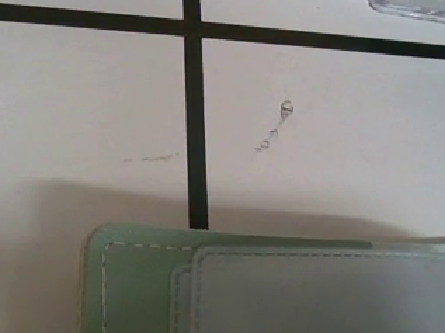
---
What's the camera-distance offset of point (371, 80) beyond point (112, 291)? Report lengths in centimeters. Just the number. 3.0
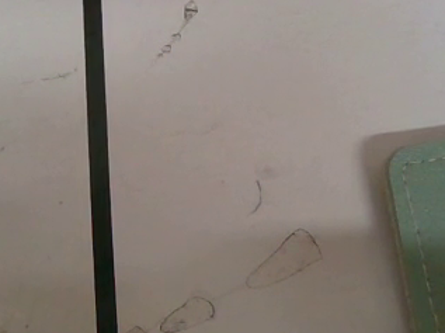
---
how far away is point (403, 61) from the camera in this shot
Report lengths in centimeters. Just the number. 11.3
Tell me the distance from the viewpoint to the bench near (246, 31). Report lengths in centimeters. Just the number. 11.5
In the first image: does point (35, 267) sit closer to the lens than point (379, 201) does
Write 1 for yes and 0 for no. 1
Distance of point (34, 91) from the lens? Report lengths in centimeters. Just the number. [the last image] 11.4
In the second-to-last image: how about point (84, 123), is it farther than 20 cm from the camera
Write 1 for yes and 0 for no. 0
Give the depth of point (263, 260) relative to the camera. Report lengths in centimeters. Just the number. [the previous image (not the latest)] 10.3
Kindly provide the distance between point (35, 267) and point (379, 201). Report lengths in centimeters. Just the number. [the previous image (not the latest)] 7.3
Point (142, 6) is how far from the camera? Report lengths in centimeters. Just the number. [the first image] 12.0
